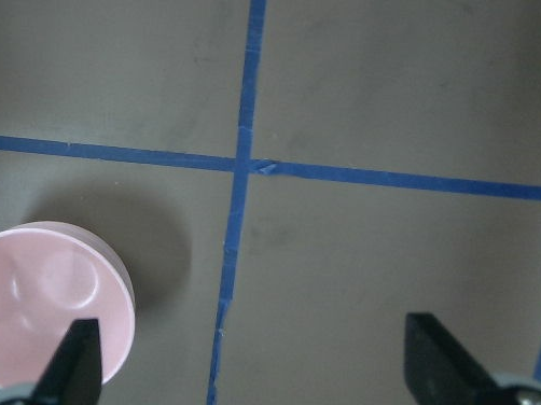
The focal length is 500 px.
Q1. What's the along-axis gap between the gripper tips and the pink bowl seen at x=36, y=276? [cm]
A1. The approach-axis offset between the TCP and the pink bowl is 19 cm.

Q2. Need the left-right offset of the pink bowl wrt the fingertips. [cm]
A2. Relative to the jaws, the side-to-side position of the pink bowl is 14 cm left.

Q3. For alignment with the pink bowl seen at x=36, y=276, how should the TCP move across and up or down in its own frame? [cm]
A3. The sideways and vertical offset from the gripper's axis to the pink bowl seen at x=36, y=276 is 14 cm left and 5 cm down.

